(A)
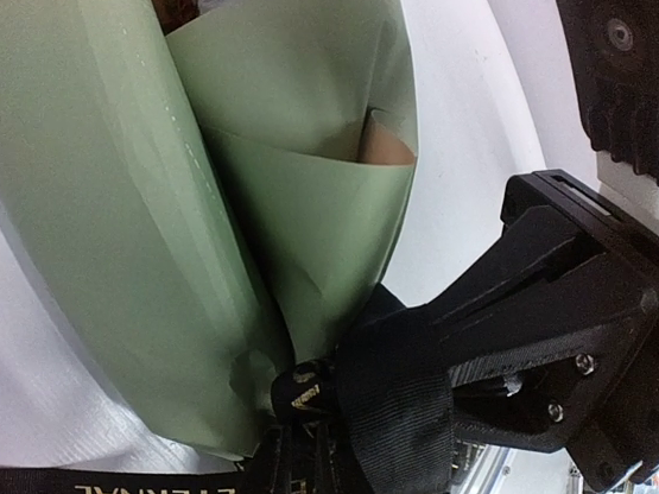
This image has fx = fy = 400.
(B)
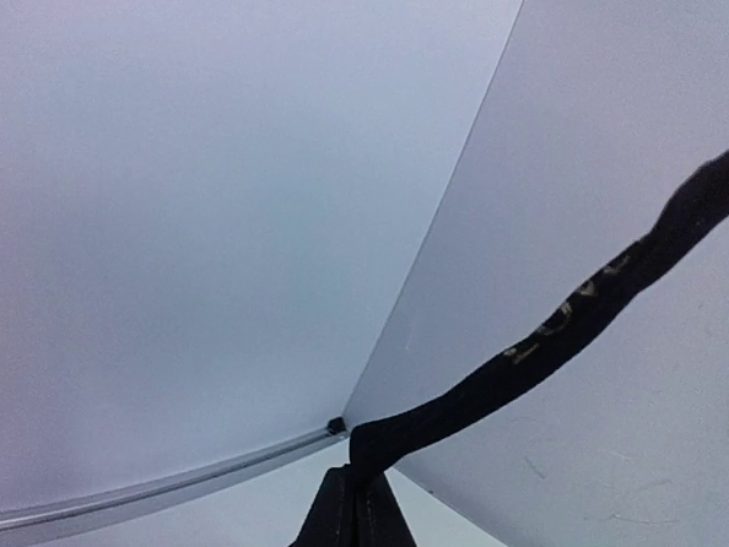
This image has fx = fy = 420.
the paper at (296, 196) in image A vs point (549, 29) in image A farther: Point (549, 29) in image A.
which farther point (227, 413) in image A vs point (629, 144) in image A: Point (227, 413) in image A.
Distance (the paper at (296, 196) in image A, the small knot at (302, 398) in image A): 5 cm.
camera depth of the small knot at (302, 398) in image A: 9 cm.
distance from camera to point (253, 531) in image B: 37 cm.
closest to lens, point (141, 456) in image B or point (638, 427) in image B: Point (141, 456) in image B.
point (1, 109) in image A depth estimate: 7 cm.
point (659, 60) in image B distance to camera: 44 cm.
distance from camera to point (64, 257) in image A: 9 cm.
